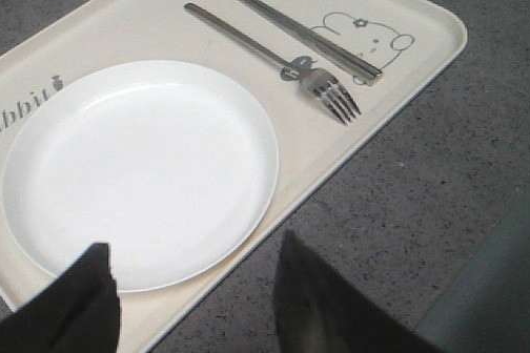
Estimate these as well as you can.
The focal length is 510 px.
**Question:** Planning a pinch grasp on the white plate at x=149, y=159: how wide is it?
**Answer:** 183 millimeters

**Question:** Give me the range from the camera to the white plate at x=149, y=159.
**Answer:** 364 millimeters

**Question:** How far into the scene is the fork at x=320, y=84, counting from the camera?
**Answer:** 370 millimeters

